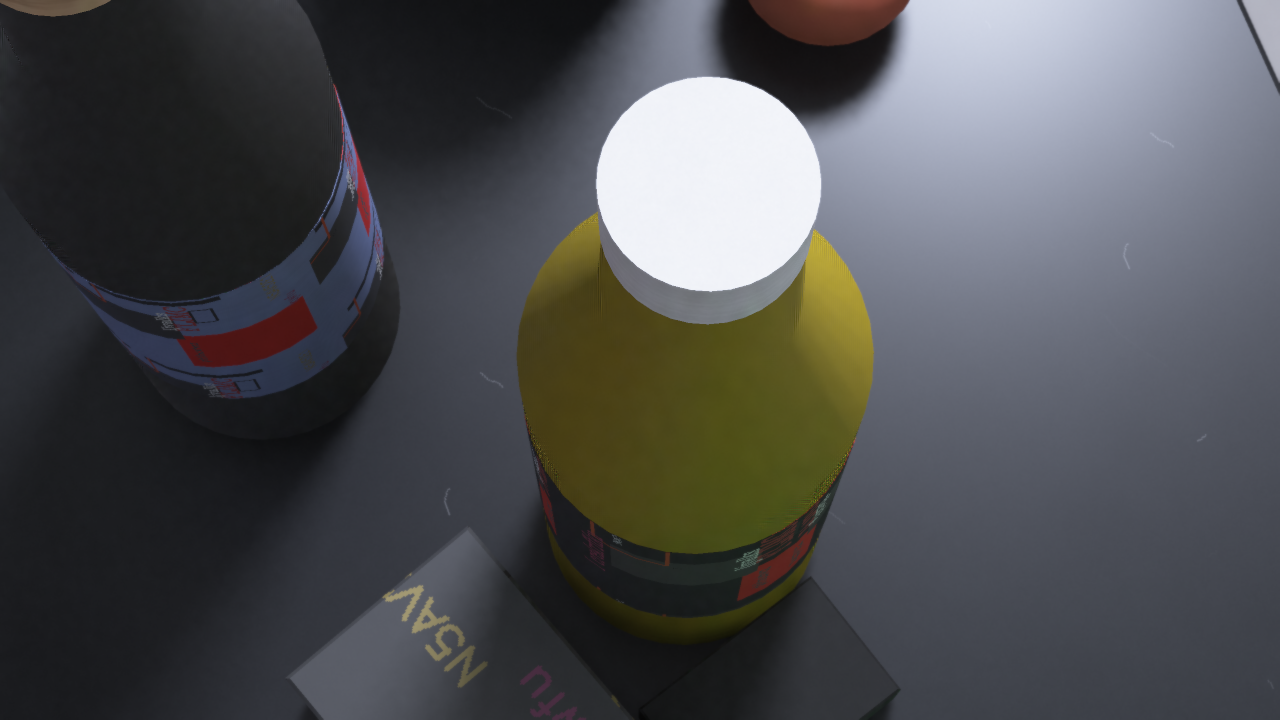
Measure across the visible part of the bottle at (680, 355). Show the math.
Real span ~ 5.9 cm
Edges: (526, 299), (860, 422)
Span in the image = sqrt((860 - 526)**2 + (422 - 299)**2) = 356 px
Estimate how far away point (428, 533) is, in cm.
57.2
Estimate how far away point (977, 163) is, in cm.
59.2
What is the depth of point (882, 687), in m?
0.546
